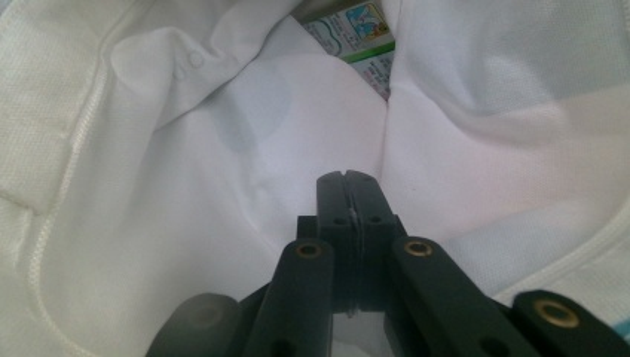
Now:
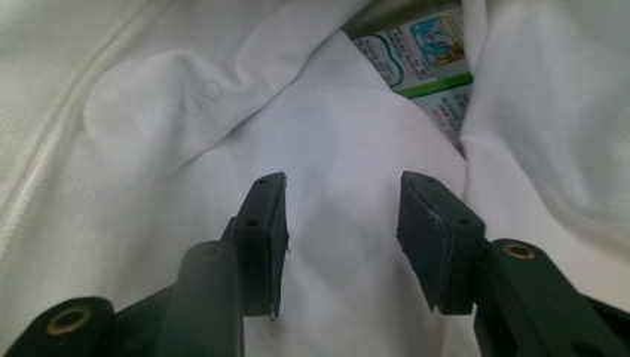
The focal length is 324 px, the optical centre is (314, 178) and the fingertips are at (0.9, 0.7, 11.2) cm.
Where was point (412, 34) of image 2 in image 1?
[347, 18]
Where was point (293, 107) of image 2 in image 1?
[257, 75]
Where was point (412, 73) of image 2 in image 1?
[348, 46]
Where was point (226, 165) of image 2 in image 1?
[207, 123]
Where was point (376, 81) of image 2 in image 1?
[321, 54]
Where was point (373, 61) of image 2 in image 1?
[318, 40]
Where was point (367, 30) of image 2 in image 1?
[313, 17]
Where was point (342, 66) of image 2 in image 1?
[293, 43]
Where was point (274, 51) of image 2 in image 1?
[239, 34]
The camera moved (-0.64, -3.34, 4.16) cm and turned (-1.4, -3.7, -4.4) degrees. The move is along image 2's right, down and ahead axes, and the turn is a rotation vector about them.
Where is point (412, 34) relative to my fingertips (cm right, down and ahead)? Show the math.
In image 1: (347, 18)
Lens distortion: small
With the camera's turn undone = (347, 18) rotated by (1.4, 3.7, 4.4) degrees = (382, 10)
Disparity in x = 382 - 412 = -30 px
Pixels from centre = 382 - 314 = 68 px
Depth = (focal length * move right - pixels from centre * move ahead) / disparity = (324 * (-0.64) - 68 * 4.16) / (-30) = (-207.36 - 282.88) / (-30) = -490.24 / (-30) = 16.3 cm
Right of the camera = (x - centre x) * depth / focal length = (412 - 314) * 16.3 / 324 = 4.9 cm
Down from the camera = (y - centre y) * depth / focal length = (34 - 178) * 16.3 / 324 = -7.2 cm
From the fingertips = (right, down, depth) - fingertips = (4.9, -7.2, 16.3) - (0.9, 0.7, 11.2) = (4.0, -7.9, 5.1) cm
Between the fingers? no
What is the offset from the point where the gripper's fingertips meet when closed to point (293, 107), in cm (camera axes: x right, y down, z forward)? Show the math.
In image 1: (257, 75)
Lens distortion: small
With the camera's turn undone = (257, 75) rotated by (1.4, 3.7, 4.4) degrees = (286, 64)
Disparity in y = 64 - 107 = -43 px
Pixels from centre = 64 - 178 = -114 px
Depth = (focal length * move down - pixels from centre * move ahead) / disparity = (324 * (-3.34) - (-114) * 4.16) / (-43) = (-1082.16 - (-474.24)) / (-43) = -607.92 / (-43) = 14.1 cm
Right of the camera = (x - centre x) * depth / focal length = (293 - 314) * 14.1 / 324 = -0.9 cm
Down from the camera = (y - centre y) * depth / focal length = (107 - 178) * 14.1 / 324 = -3.1 cm
From the fingertips = (right, down, depth) - fingertips = (-0.9, -3.1, 14.1) - (0.9, 0.7, 11.2) = (-1.8, -3.8, 2.9) cm
Between the fingers? no
